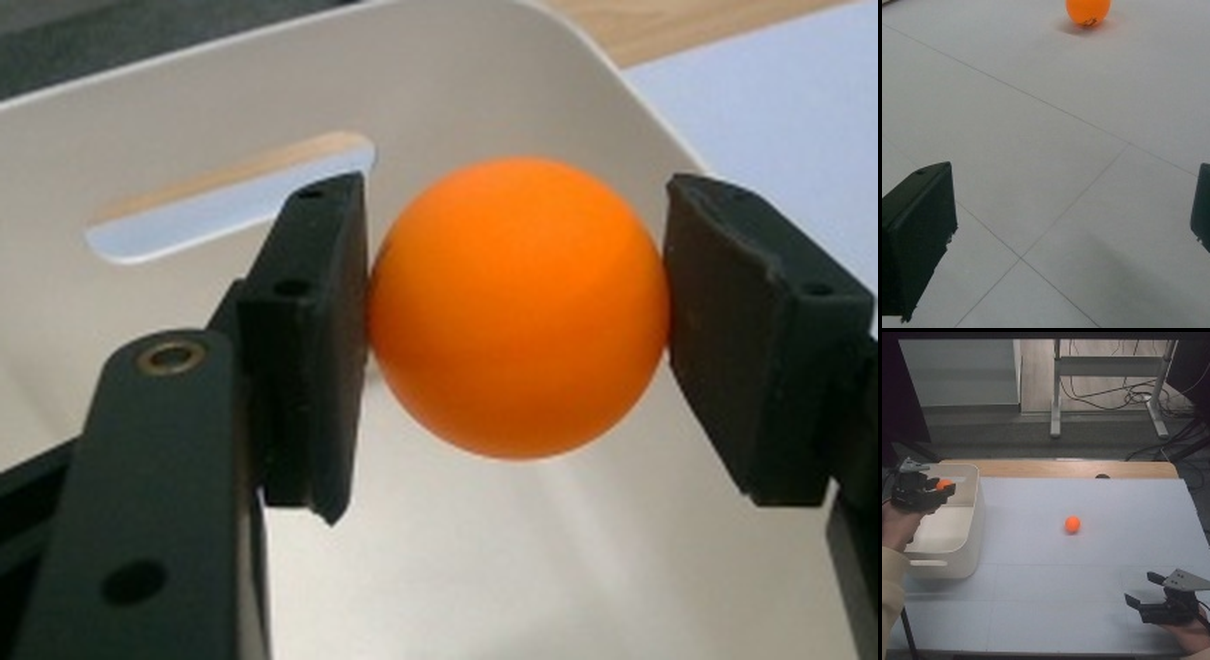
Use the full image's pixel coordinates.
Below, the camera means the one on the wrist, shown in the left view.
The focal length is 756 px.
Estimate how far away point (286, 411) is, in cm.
8.5
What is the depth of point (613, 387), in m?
0.105
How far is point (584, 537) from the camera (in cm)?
25.7
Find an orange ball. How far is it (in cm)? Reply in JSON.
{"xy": [522, 303], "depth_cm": 10.0}
